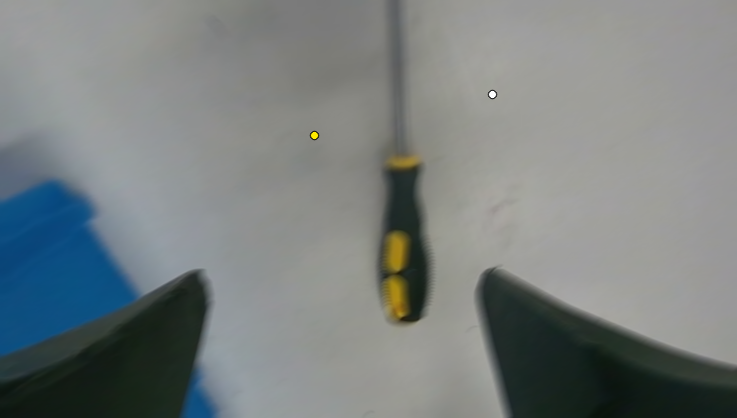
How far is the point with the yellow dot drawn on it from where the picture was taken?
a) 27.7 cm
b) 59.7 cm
a) 27.7 cm
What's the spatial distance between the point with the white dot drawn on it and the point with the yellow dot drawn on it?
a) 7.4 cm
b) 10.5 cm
b) 10.5 cm
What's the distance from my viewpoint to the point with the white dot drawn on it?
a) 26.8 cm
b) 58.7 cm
a) 26.8 cm
